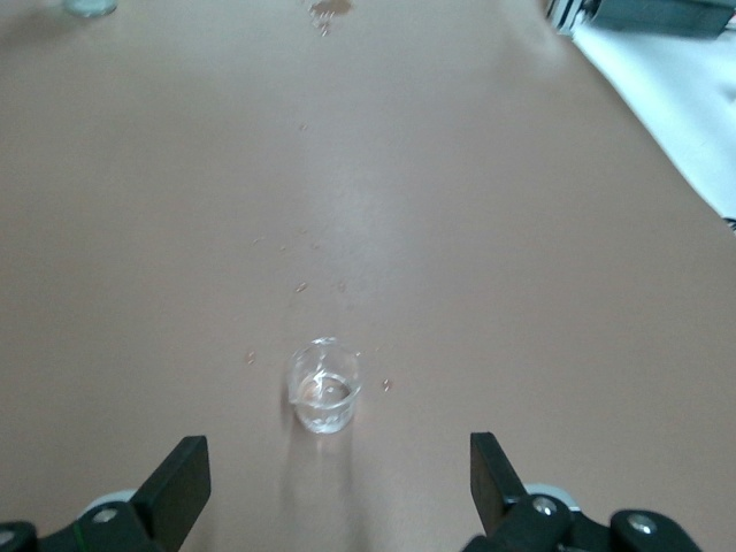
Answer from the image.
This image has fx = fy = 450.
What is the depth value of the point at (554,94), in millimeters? 650 mm
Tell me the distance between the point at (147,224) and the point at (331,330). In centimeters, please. 21.4 cm
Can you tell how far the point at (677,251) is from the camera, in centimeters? 47.3 cm
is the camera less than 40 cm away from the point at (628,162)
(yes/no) no
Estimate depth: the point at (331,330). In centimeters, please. 37.8 cm
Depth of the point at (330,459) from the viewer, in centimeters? 31.5 cm
